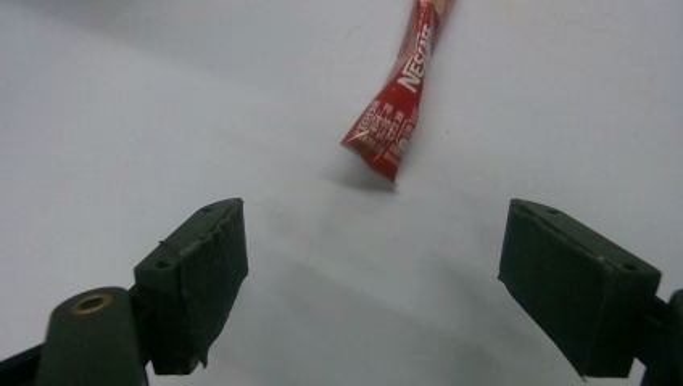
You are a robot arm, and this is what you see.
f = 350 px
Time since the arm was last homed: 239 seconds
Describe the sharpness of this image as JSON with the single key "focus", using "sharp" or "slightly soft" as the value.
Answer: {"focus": "slightly soft"}
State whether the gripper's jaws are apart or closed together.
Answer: The gripper's jaws are apart.
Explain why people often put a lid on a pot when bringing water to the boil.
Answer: A lid keeps the heat in, so the water boils sooner.
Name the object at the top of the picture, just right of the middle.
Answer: a Nescafe stick packet
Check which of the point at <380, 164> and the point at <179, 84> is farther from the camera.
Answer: the point at <179, 84>
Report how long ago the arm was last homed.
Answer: 239 seconds
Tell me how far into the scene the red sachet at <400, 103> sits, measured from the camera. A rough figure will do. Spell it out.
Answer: thirteen centimetres
